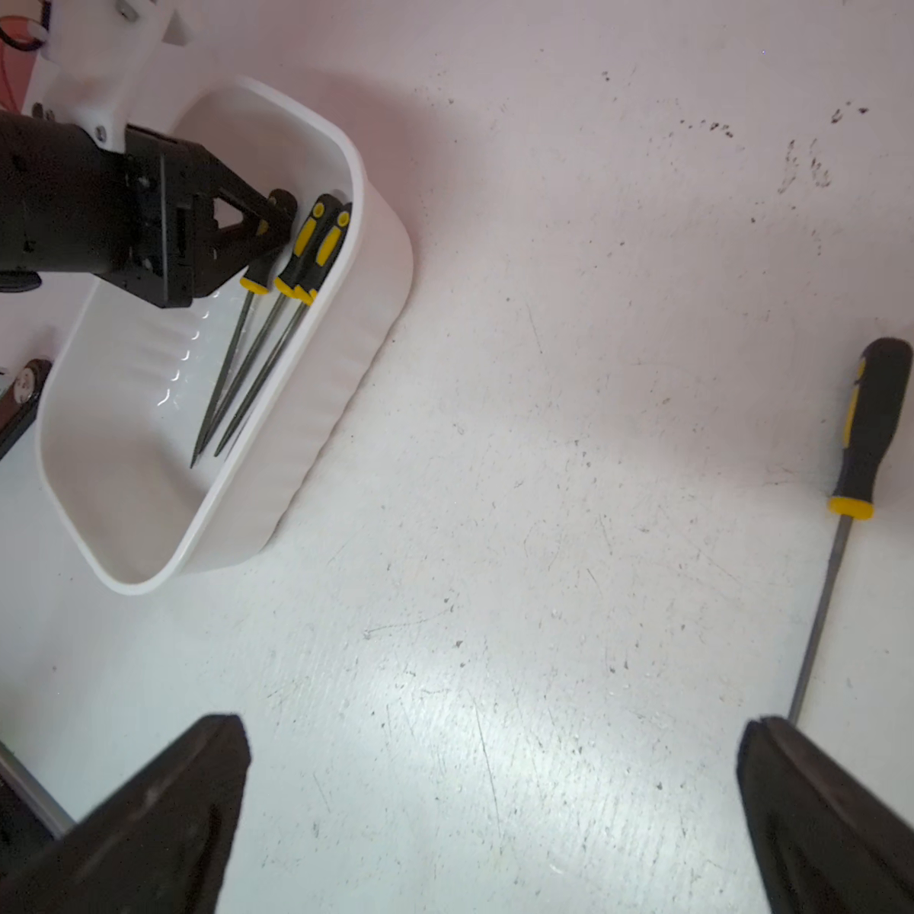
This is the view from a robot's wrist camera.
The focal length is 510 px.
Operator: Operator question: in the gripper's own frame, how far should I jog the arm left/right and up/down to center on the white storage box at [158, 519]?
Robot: left: 224 mm, down: 93 mm
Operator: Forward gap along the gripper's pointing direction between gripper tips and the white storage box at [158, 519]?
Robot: 213 mm
